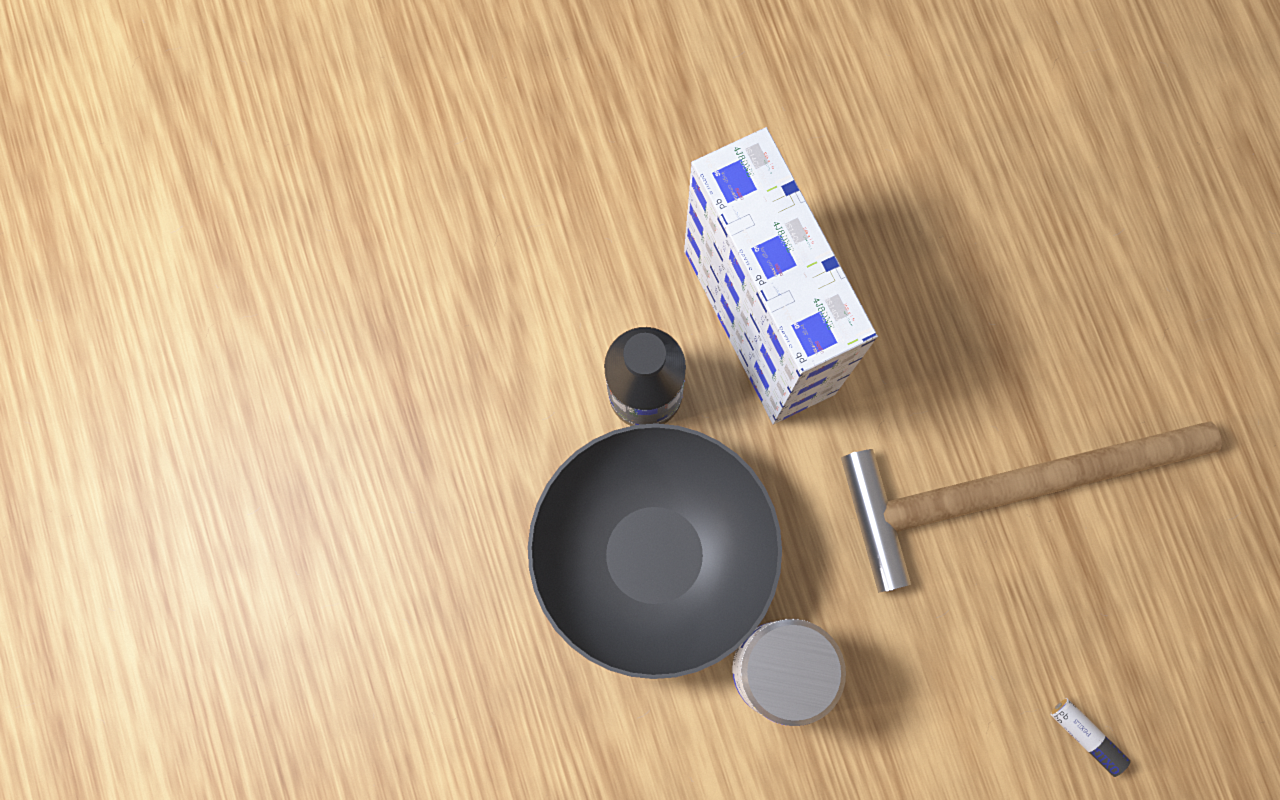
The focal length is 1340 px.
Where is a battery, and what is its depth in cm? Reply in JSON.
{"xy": [1090, 737], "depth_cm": 102.3}
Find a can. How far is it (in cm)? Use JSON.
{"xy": [790, 672], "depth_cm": 94.3}
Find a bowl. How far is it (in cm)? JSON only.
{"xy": [654, 551], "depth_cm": 106.5}
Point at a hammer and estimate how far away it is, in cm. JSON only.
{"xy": [999, 489], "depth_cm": 105.0}
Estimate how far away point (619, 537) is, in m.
1.07
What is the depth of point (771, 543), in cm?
101.4
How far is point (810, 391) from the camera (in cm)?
99.5
